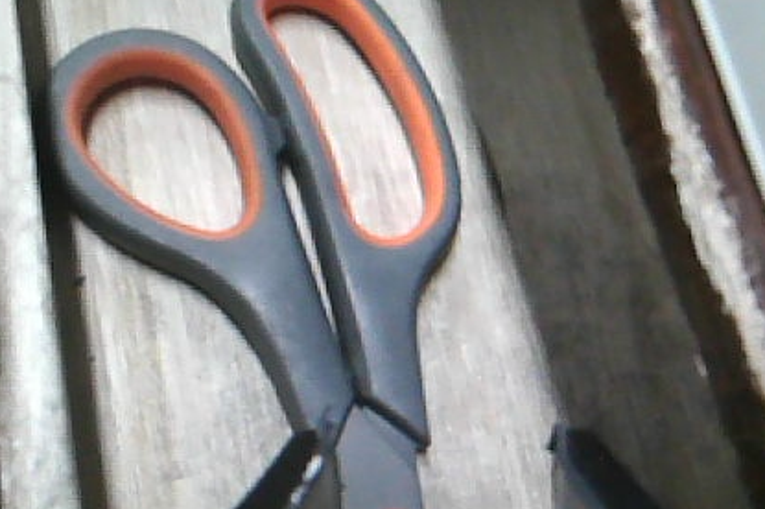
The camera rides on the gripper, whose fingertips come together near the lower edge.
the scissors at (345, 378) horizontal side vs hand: left
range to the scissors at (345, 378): 6.5 inches
